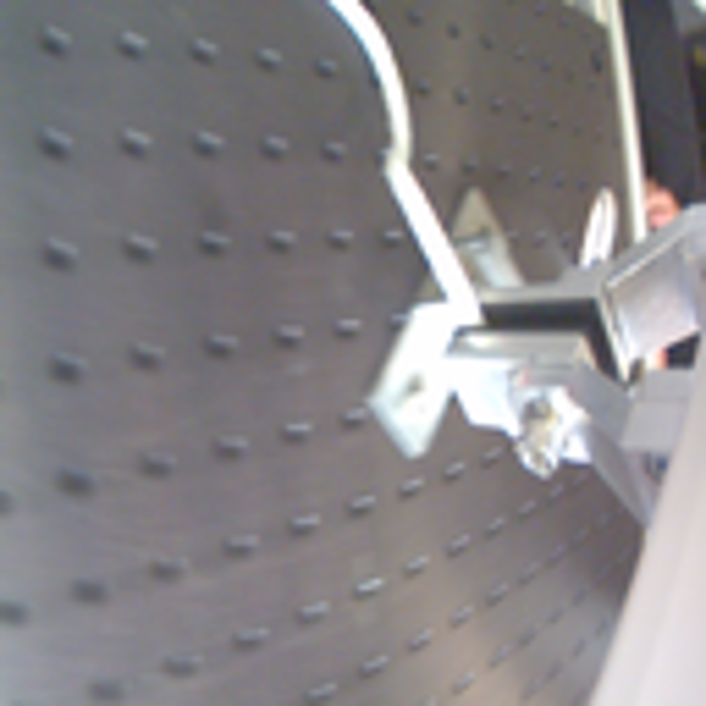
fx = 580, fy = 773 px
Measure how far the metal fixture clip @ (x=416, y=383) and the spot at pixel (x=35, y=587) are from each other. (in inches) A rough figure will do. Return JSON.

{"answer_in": 6}

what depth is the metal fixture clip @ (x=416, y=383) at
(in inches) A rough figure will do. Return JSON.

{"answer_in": 9}

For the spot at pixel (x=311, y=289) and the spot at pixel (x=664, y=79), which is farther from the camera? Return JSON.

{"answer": "spot at pixel (x=664, y=79)"}

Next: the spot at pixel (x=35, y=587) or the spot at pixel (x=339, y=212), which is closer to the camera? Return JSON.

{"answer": "spot at pixel (x=35, y=587)"}

